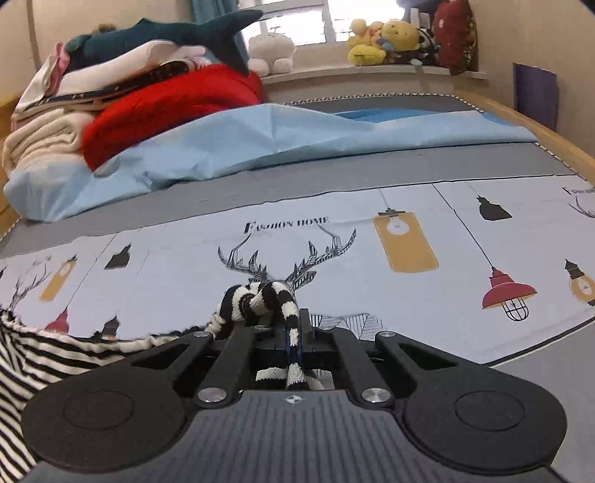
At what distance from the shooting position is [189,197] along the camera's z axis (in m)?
0.543

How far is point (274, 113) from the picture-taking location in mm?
570

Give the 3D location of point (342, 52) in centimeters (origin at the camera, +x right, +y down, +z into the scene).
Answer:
(29.6, -126.0, 141.9)

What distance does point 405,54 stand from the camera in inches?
37.35

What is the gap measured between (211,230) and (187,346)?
14.44 inches

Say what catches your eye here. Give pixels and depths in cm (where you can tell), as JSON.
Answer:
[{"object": "red blanket", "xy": [167, 108], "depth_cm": 59.3}, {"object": "striped garment", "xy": [37, 364]}, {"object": "light blue duvet", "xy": [279, 141], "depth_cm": 56.0}]

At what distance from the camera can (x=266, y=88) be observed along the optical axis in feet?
3.384

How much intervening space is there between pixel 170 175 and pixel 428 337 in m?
0.630

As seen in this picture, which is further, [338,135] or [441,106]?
[441,106]

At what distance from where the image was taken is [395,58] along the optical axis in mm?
967

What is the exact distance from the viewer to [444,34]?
2.676 ft

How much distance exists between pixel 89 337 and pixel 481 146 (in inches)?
33.58

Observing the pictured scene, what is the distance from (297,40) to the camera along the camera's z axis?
1.587 m

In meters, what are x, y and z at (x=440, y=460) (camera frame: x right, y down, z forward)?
(0.027, 0.039, 0.035)

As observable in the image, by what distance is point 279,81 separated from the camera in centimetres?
101.2

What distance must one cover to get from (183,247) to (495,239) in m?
0.452

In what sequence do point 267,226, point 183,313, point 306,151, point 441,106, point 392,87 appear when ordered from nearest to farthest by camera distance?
point 183,313, point 267,226, point 306,151, point 441,106, point 392,87

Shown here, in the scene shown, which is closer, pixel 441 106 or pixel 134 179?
pixel 134 179
